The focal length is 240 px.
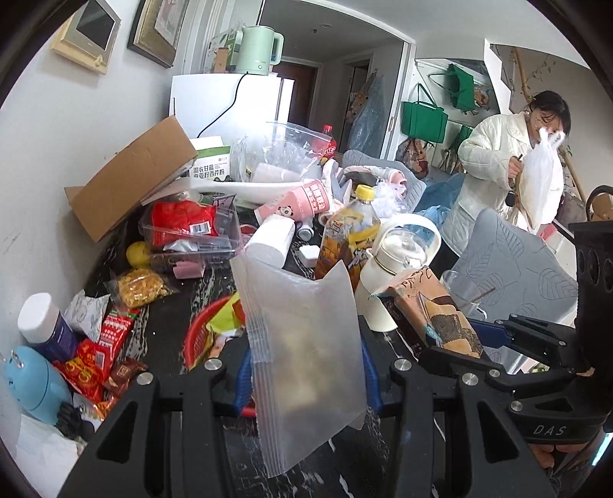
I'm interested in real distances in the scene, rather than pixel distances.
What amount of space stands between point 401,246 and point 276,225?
0.27 m

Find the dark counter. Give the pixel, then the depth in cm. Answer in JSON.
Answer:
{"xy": [172, 326], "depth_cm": 31.0}

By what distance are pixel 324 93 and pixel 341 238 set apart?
3.46 metres

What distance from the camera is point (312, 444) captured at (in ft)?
0.31

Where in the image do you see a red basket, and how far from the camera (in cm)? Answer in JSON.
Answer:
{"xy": [199, 333], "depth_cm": 25.9}

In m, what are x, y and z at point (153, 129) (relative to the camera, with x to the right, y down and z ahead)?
(-0.235, -0.201, 0.266)

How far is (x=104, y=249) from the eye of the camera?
416mm

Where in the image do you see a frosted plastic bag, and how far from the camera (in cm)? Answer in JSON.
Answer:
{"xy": [303, 345], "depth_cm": 10.2}

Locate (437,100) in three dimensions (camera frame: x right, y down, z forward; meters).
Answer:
(1.223, -1.475, 1.551)

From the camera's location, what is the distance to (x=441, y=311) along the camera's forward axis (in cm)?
13.6

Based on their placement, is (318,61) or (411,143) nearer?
(411,143)

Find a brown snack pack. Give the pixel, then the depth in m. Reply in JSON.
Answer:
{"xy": [433, 310], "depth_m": 0.134}

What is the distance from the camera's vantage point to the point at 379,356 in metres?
0.08

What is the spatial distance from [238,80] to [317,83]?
10.094ft

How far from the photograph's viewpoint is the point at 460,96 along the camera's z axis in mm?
1379

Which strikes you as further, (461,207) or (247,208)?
(461,207)

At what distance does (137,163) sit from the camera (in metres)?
0.27

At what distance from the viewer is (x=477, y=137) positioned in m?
0.66

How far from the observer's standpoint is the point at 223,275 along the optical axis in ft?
1.41

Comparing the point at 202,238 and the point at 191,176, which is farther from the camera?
the point at 191,176

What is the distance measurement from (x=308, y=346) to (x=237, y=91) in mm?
961
